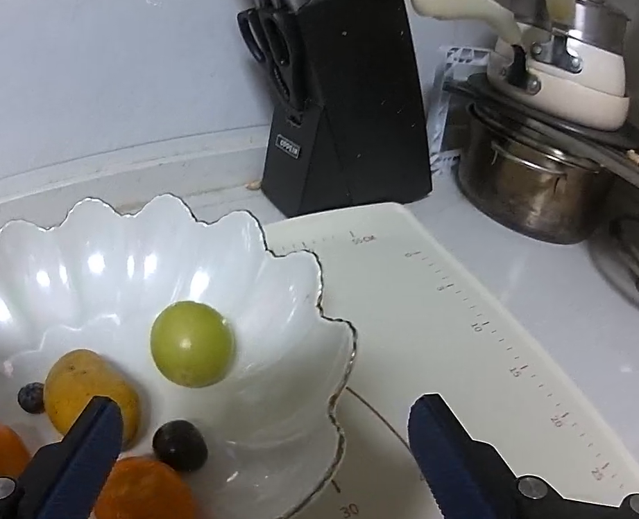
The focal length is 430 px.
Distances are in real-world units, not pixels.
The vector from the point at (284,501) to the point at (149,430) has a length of 10.9 centimetres.
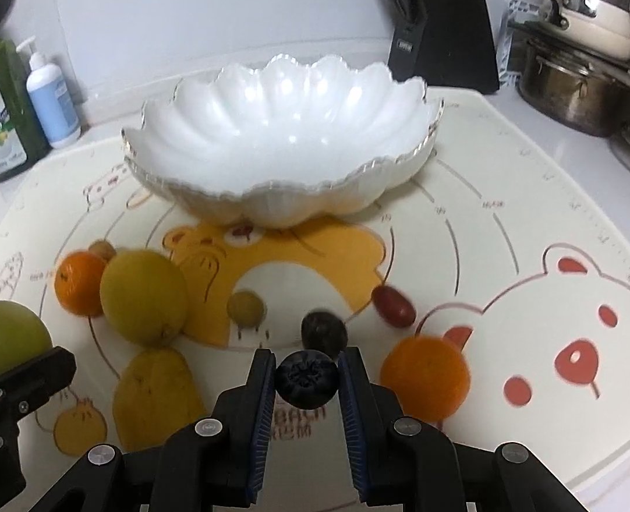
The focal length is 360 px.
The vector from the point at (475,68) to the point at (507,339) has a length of 43.4 centimetres.
